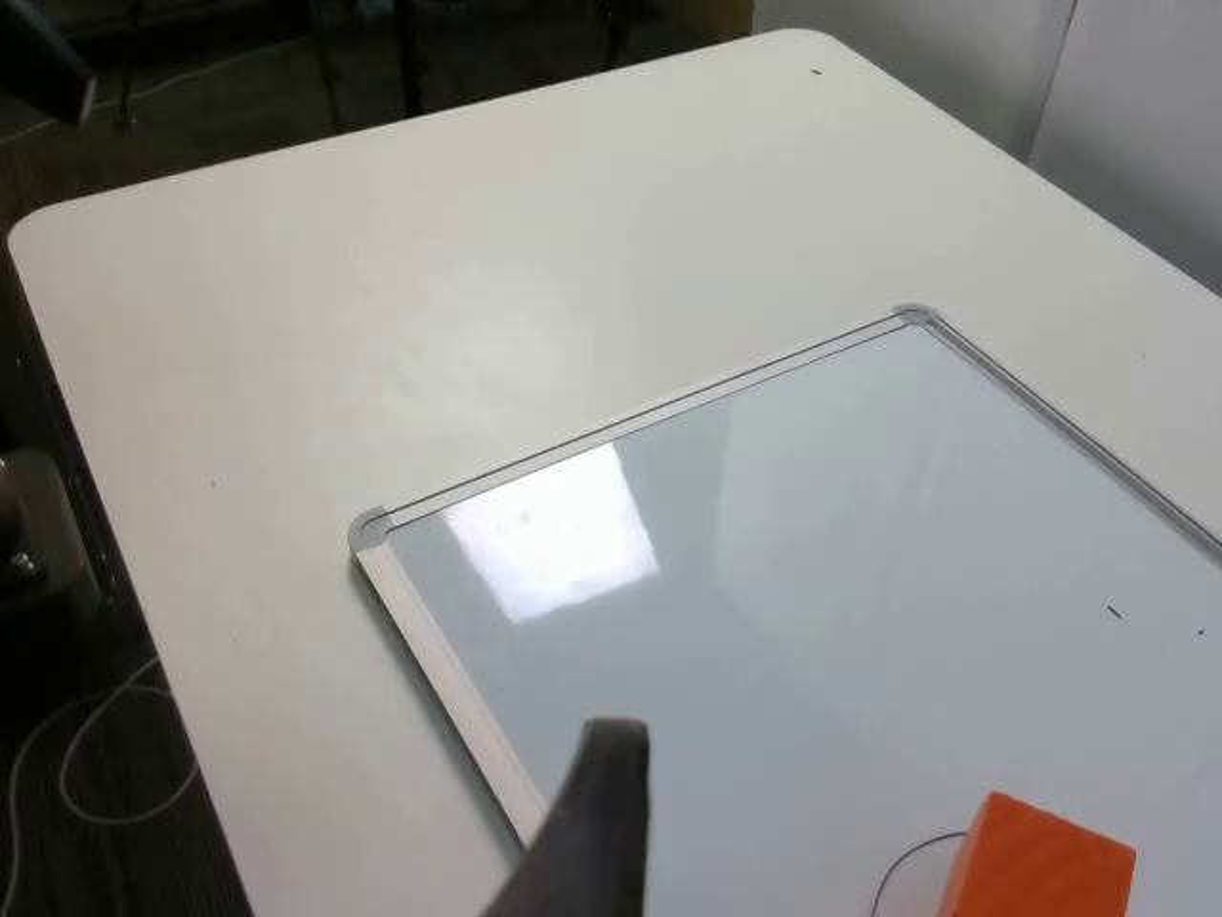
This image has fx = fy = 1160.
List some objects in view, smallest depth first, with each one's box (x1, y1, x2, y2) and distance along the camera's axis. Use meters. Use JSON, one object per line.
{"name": "orange block", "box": [939, 793, 1136, 917], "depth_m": 0.376}
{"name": "whiteboard", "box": [351, 311, 1222, 917], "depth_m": 0.582}

